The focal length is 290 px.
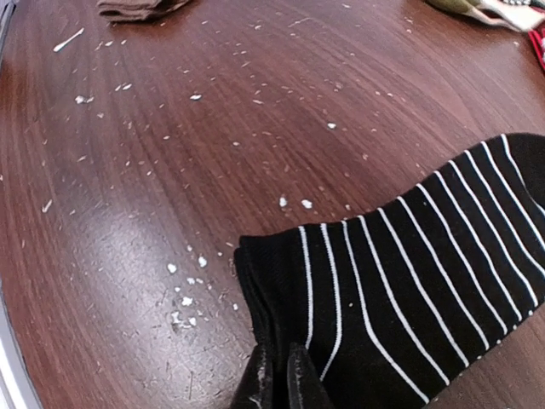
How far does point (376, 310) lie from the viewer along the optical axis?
95 mm

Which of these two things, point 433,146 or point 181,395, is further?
point 433,146

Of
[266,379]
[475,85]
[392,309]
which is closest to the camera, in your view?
[266,379]

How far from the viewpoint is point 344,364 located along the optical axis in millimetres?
89

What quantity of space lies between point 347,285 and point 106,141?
0.138m

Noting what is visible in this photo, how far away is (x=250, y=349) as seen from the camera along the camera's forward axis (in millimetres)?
97

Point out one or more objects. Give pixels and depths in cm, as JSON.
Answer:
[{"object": "brown bench", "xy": [170, 129], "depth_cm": 13.5}]

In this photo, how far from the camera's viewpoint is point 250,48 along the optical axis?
0.155 m

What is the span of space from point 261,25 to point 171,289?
0.164 m

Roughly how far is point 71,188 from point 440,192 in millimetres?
179

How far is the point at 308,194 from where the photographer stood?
11.9 cm

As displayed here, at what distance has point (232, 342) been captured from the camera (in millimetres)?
98

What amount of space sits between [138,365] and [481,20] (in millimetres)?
310

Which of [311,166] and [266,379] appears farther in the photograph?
[311,166]

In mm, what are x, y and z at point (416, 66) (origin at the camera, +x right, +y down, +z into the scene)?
(85, -82, 148)

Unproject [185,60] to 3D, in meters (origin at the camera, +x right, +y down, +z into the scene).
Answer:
(-0.055, -0.085, 0.155)

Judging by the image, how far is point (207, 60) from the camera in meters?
0.153

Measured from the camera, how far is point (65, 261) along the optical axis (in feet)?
0.366
